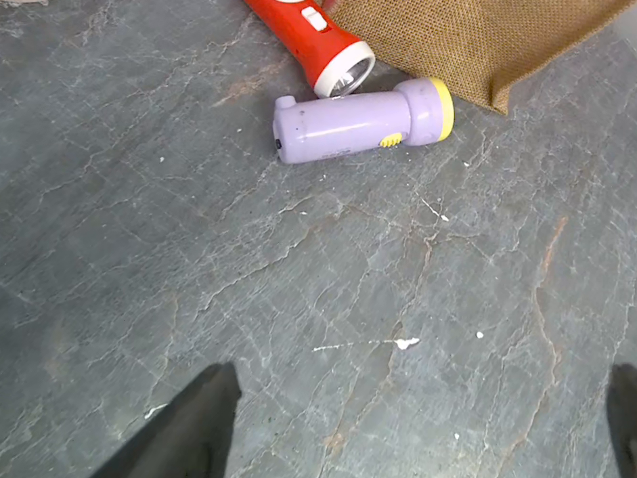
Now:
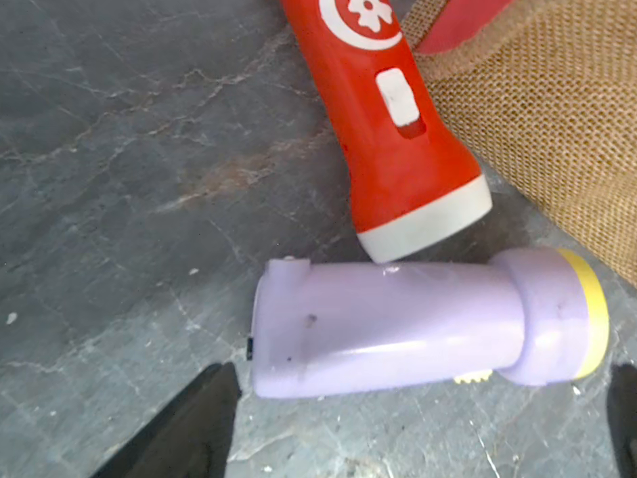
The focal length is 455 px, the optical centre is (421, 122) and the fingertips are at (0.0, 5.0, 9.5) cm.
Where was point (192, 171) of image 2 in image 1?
[223, 86]
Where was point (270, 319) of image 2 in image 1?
[284, 122]
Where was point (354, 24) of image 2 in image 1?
out of view
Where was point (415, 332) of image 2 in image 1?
[353, 116]
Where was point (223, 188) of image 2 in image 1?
[241, 92]
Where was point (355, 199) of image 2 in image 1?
[307, 73]
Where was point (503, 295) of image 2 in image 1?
[396, 98]
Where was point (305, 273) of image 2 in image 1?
[295, 103]
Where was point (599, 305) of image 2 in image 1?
[446, 95]
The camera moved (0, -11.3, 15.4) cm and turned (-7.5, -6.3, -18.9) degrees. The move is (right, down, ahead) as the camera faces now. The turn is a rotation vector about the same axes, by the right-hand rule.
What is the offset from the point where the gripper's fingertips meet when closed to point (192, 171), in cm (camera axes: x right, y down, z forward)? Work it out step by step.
In image 1: (223, 86)
Lens distortion: small
With the camera's turn undone = (223, 86) rotated by (7.5, 6.3, 18.9) degrees = (306, -25)
Parallax in y = -25 - 171 = -196 px
Pixels from centre = -25 - 122 = -147 px
Depth = (focal length · move down - pixels from centre · move ahead) / parallax = (455 · (-11.3) - (-147) · 15.4) / (-196) = (-5141.5 - (-2263.8)) / (-196) = -2877.7 / (-196) = 14.7 cm
Right of the camera = (x - centre x) · depth / focal length = (192 - 421) · 14.7 / 455 = -7.4 cm
Down from the camera = (y - centre y) · depth / focal length = (171 - 122) · 14.7 / 455 = 1.6 cm
Offset = (right, down, depth) - fingertips = (-7.4, 1.6, 14.7) - (0.0, 5.0, 9.5) = (-7.4, -3.4, 5.2) cm
Would the fingertips close on that exact spot? no
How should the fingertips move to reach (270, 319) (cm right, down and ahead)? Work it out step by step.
In image 1: (284, 122)
Lens distortion: small
With the camera's turn undone = (284, 122) rotated by (7.5, 6.3, 18.9) degrees = (352, 28)
Parallax in y = 28 - 319 = -291 px
Pixels from centre = 28 - 122 = -94 px
Depth = (focal length · move down - pixels from centre · move ahead) / parallax = (455 · (-11.3) - (-94) · 15.4) / (-291) = (-5141.5 - (-1447.6)) / (-291) = -3693.9 / (-291) = 12.7 cm
Right of the camera ≈ -4.2 cm
Down from the camera ≈ 5.2 cm
Offset = (right, down, depth) - fingertips = (-4.2, 5.2, 12.7) - (0.0, 5.0, 9.5) = (-4.2, 0.2, 3.2) cm
Would the fingertips close on that exact spot? no
